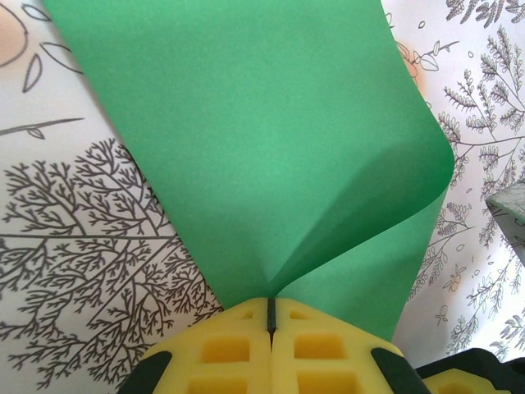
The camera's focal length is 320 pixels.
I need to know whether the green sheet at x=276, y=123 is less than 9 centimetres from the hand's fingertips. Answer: yes
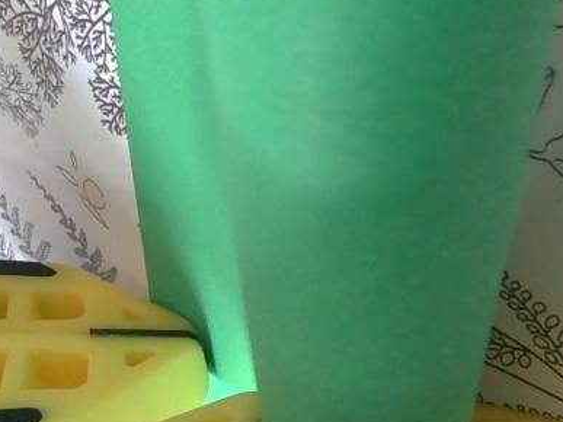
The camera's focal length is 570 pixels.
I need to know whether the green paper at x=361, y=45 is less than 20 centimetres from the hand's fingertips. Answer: yes
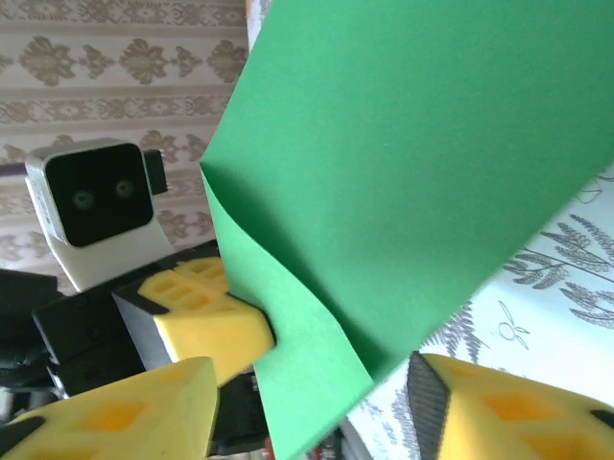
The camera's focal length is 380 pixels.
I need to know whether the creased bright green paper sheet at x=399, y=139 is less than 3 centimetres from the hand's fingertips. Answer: no
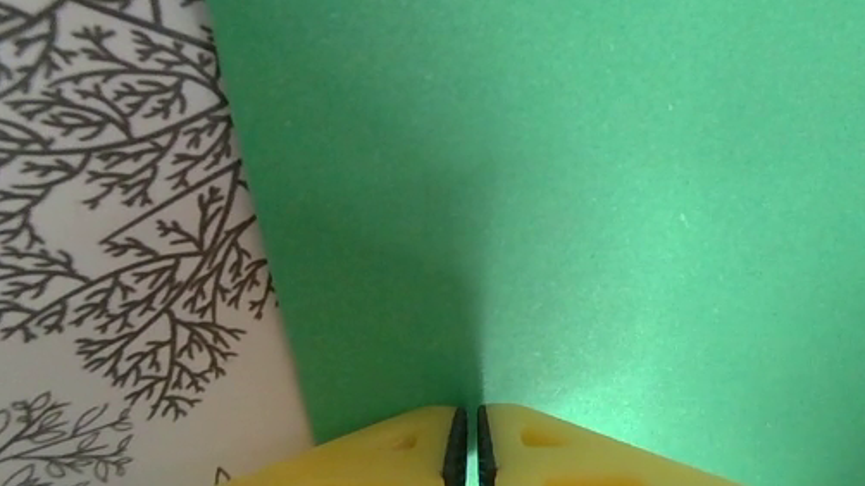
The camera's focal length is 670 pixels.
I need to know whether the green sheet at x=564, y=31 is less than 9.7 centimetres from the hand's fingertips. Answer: yes
